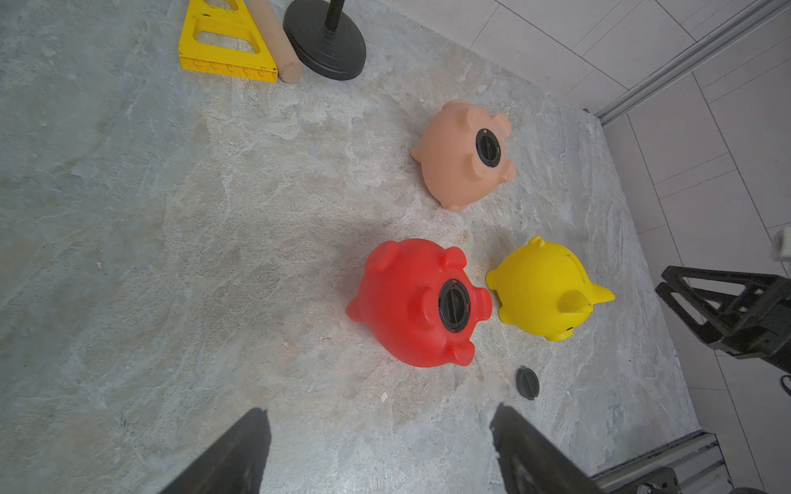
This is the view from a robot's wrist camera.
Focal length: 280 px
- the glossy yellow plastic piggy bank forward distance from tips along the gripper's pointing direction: 22 centimetres
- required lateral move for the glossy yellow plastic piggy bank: Right
